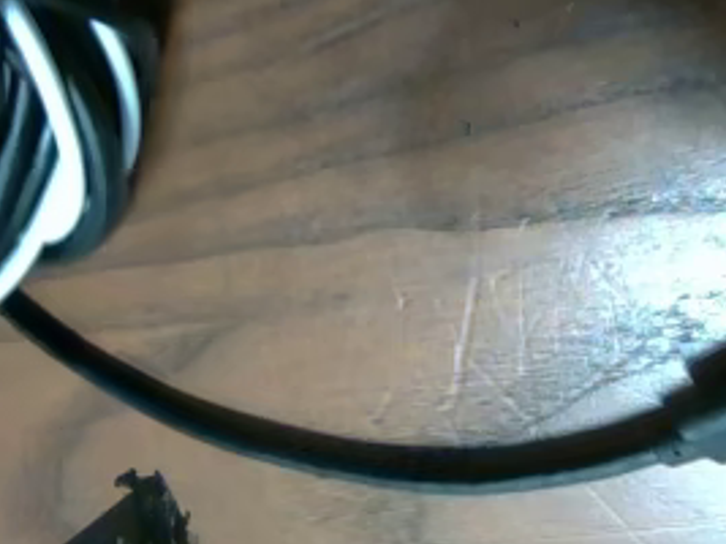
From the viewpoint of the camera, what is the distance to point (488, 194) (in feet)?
0.395

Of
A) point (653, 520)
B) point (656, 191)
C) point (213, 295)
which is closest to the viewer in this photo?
point (656, 191)

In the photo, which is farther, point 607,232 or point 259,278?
point 259,278

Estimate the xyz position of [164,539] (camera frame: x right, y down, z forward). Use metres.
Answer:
(-0.020, 0.028, 0.096)

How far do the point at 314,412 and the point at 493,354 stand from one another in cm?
3.9

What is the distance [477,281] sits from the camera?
0.128 m

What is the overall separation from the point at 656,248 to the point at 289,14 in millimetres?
59

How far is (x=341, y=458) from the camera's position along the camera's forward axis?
0.159 m

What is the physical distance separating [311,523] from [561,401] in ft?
0.206

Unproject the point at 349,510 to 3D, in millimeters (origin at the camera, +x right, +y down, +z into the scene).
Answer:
(-2, 43, 164)

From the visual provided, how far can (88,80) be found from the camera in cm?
12.4

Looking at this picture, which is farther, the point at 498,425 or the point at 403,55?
the point at 498,425

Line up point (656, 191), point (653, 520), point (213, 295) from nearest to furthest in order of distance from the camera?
point (656, 191) → point (653, 520) → point (213, 295)

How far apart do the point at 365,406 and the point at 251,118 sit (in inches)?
2.03

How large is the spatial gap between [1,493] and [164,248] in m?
0.099

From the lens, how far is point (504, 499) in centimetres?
14.5

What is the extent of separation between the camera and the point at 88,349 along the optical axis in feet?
0.585

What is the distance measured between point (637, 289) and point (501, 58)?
0.118 feet

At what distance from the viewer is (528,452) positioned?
0.453ft

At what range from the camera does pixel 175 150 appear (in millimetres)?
144

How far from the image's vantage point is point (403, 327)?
0.454ft

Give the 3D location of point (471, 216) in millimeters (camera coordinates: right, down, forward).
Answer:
(16, -8, 123)

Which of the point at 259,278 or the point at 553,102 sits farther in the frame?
the point at 259,278
